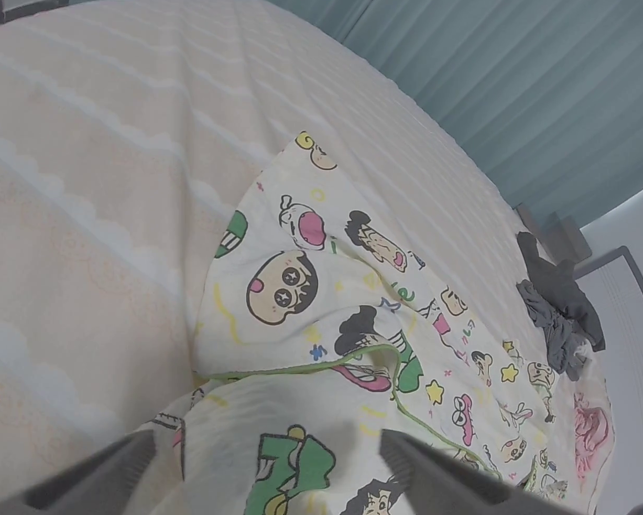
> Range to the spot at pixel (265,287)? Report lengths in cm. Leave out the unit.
14.6
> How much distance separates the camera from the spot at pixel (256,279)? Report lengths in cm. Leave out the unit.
14.6
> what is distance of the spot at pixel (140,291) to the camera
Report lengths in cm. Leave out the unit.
11.3
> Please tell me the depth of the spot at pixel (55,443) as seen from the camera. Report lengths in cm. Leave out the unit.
5.8
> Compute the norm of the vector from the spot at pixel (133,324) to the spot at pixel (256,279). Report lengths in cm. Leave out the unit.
6.8
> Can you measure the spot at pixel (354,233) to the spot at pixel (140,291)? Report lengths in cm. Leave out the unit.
16.0
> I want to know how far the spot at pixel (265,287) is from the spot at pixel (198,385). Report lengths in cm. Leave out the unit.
6.3
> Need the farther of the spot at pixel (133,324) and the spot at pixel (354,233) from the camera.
spot at pixel (354,233)
